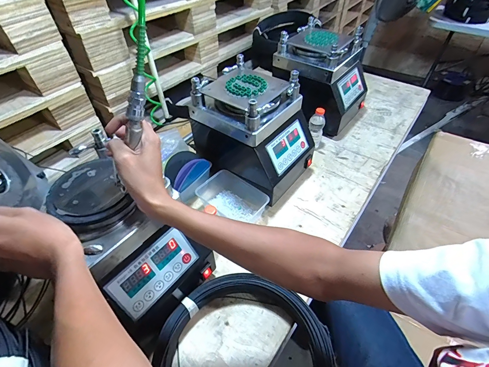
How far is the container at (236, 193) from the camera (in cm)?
74.2
